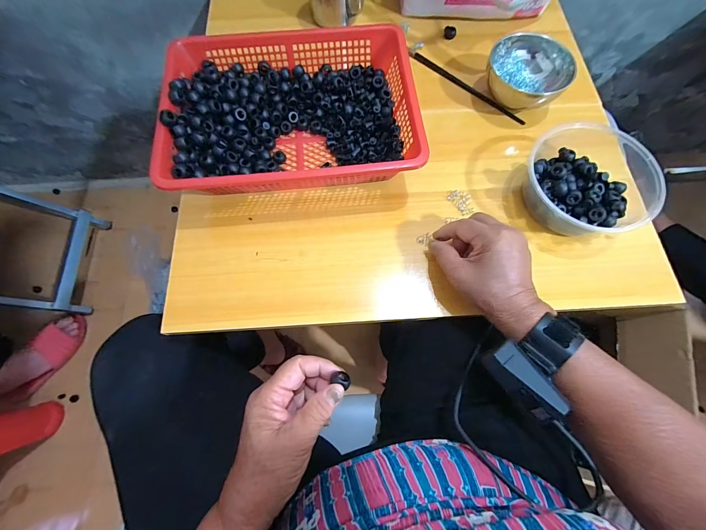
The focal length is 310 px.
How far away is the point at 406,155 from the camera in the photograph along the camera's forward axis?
364mm

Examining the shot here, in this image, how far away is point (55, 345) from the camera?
0.781 m

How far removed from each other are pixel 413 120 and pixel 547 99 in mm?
224

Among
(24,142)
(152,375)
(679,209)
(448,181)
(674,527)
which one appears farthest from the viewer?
(679,209)

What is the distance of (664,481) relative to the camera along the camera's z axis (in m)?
0.219

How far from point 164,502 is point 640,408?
1.489ft

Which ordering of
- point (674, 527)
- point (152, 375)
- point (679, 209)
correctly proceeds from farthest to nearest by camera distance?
point (679, 209) → point (152, 375) → point (674, 527)

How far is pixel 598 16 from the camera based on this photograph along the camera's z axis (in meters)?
0.607

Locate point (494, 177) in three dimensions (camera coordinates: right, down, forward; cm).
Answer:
(18.8, -11.6, 40.6)

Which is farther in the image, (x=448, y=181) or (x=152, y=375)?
(x=448, y=181)

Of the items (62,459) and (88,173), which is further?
(88,173)

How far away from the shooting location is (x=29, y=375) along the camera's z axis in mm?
732

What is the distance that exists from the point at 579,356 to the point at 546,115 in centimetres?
35.1

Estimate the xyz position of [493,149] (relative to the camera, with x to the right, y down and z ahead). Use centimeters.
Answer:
(19.5, -16.0, 42.2)

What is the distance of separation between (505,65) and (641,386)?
0.420 meters

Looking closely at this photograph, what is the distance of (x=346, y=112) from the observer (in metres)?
0.399

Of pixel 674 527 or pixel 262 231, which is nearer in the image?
pixel 674 527

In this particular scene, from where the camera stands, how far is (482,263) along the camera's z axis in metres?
0.295

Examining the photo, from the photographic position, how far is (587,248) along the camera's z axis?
379 mm

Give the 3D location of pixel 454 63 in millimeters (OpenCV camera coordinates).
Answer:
(157, -312, 473)

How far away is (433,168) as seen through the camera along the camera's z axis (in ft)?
1.352

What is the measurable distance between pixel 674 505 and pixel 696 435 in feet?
0.170

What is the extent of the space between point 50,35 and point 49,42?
0.049ft
